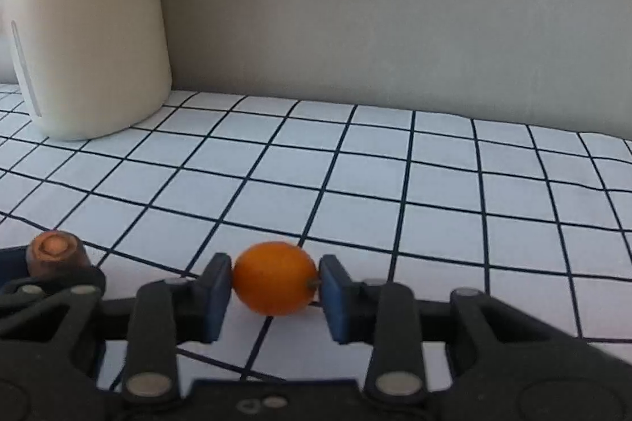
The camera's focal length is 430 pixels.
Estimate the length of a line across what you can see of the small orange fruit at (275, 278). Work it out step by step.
True size: about 2.6 cm
Opposite edges: (275, 241), (275, 315)
Size in pixels = 315 - 241 = 74 px
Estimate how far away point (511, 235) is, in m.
0.202
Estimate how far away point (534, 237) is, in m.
0.198
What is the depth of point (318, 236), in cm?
21.6
